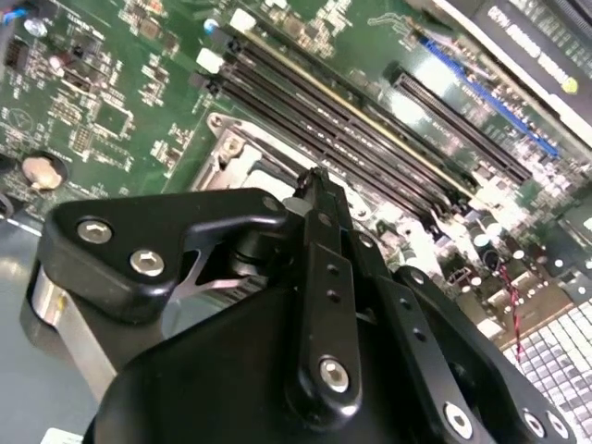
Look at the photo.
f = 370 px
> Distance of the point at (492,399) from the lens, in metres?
about 0.085 metres
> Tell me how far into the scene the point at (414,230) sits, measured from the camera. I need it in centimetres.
about 22.1 centimetres
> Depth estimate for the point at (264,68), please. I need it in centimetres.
about 16.8 centimetres
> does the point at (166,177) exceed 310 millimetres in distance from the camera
no
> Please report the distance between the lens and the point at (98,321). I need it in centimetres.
about 7.0 centimetres
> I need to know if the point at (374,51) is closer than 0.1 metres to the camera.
no
